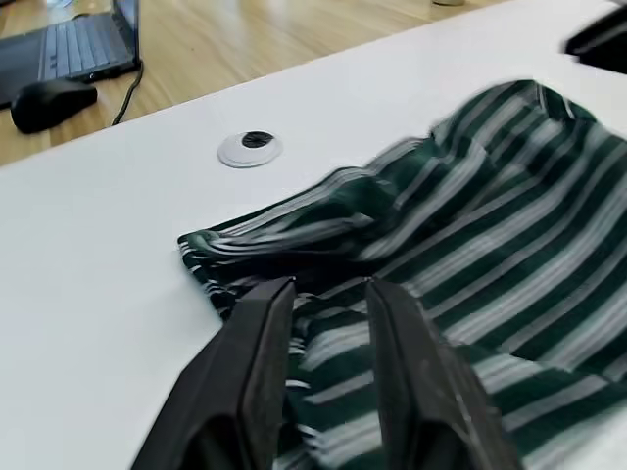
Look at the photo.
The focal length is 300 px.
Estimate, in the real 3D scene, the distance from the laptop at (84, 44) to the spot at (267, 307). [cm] 69.2 cm
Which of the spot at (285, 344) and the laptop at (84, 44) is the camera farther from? the laptop at (84, 44)
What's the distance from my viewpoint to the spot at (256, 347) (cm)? 6.3 cm
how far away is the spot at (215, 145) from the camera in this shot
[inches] 11.8 in
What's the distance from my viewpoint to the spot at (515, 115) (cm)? 24.7 cm
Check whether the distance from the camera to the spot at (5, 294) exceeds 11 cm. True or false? true
